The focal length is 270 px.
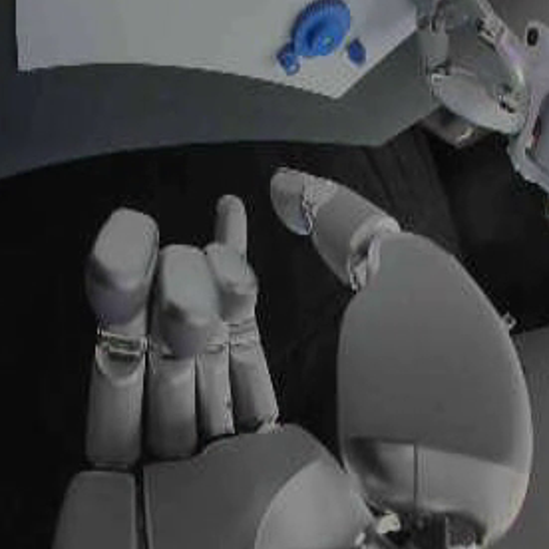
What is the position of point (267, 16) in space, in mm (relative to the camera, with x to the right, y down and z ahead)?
(-7, -177, 189)

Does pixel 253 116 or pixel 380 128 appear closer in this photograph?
pixel 253 116

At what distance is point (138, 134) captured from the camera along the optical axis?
25.9 cm

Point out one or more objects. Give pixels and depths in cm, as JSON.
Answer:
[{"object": "gear", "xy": [319, 24], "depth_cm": 20.2}]

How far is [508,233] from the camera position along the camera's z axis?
201.9 cm

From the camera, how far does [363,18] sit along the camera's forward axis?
0.744ft

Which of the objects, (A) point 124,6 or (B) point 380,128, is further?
(B) point 380,128

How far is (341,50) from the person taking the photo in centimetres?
27.0

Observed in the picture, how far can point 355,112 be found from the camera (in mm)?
473

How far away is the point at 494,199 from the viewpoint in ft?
6.73

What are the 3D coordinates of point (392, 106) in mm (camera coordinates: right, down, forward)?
(259, -296, 510)

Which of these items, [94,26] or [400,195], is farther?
[400,195]

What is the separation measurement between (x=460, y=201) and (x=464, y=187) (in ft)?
0.40

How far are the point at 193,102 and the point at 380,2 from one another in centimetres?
21.6

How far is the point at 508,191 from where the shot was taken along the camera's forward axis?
6.339 feet

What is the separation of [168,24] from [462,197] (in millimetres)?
2921

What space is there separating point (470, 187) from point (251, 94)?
9.120ft

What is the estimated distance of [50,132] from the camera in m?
0.18
